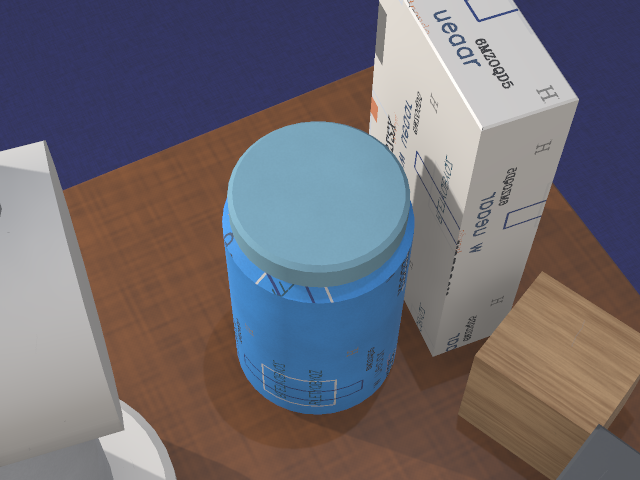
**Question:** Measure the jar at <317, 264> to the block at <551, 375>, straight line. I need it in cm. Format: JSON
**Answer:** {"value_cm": 12.1}

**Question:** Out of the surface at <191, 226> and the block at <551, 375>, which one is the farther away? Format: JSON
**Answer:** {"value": "surface at <191, 226>"}

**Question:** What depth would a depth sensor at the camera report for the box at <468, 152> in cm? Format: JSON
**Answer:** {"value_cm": 40.6}

